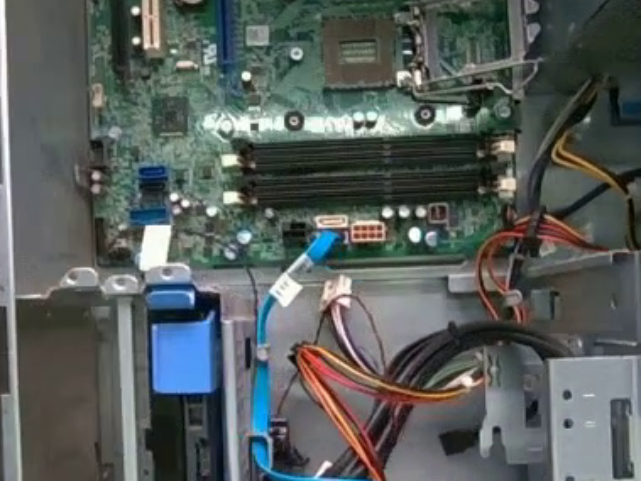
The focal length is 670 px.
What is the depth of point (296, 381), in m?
0.40
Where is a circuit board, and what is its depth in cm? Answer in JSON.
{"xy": [308, 65], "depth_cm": 38.7}
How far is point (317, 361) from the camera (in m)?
0.34
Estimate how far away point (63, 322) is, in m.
0.35
